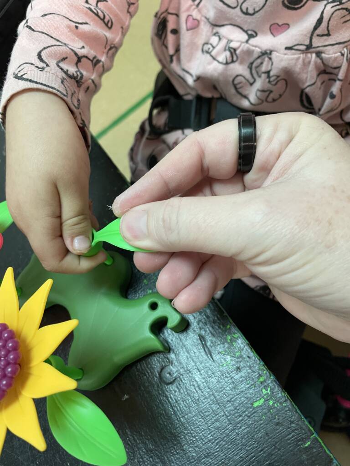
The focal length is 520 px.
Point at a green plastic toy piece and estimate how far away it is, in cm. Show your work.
Position in the image: (105, 317)
Opposite edges: (28, 266), (168, 350)
Size in pixels = sqrt((168 - 28)^2 + (350 - 266)^2) = 163 px
Real size ≈ 6.6 cm
Depth = focal length * real size / size in pixels = 520 * 6.6 / 163 = 21.1 cm
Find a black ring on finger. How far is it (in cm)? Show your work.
Position in the image: (246, 141)
Opposite edges: (245, 172), (247, 113)
Size in pixels = sqrt((247 - 245)^2 + (172 - 113)^2) = 59 px
Real size ≈ 2.3 cm
Depth = focal length * real size / size in pixels = 520 * 2.3 / 59 = 20.3 cm
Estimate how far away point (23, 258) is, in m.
0.239
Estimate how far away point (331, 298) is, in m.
0.182
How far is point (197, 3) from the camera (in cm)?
24.1
